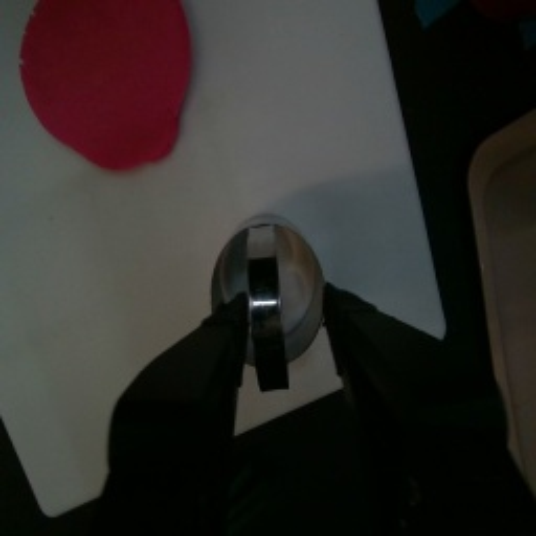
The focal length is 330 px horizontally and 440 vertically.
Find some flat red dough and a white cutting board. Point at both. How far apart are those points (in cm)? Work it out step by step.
Flat red dough: at (101, 80), depth ≈ 17.0 cm
White cutting board: at (317, 126), depth ≈ 17.9 cm
Offset in the image plane ≈ 11.5 cm
Depth offset = 17.9 − 17.0 = 0.9 cm
Distance = √(offset in the image plane² + depth offset²) = √(11.5² + 0.9²) = 11.5 cm
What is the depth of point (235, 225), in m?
0.186
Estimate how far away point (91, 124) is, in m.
0.175
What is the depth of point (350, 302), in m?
0.122
